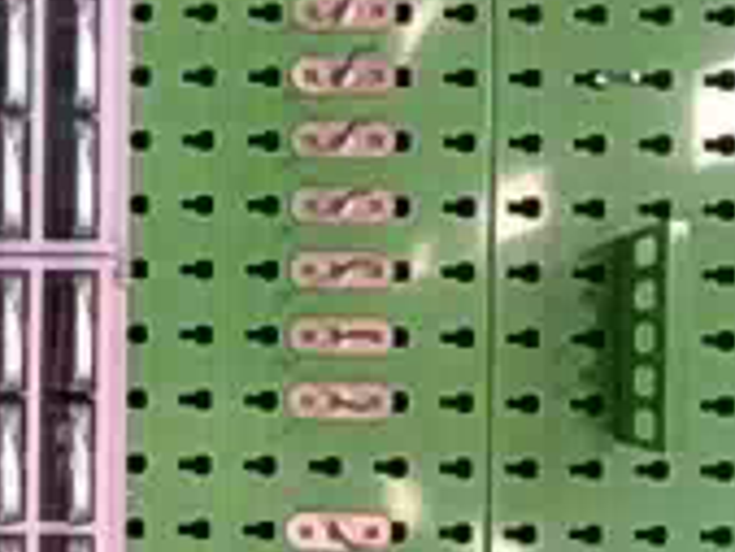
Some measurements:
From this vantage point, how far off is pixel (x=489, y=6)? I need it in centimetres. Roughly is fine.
77 cm
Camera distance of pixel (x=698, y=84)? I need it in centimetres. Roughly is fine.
80 cm
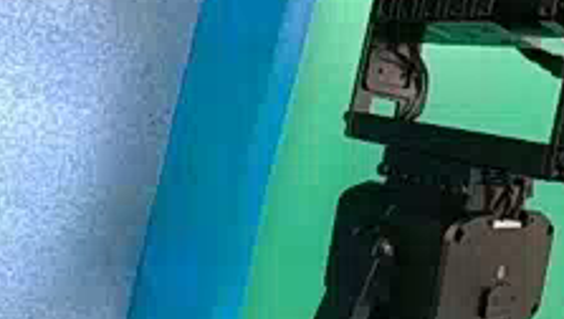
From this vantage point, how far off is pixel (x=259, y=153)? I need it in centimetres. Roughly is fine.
31 cm
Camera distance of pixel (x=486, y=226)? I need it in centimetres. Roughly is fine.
19 cm
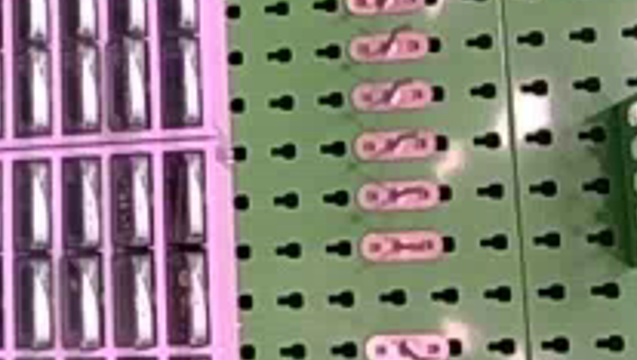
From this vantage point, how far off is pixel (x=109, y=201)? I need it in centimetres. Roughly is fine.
51 cm
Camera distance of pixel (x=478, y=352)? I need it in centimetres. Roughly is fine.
66 cm
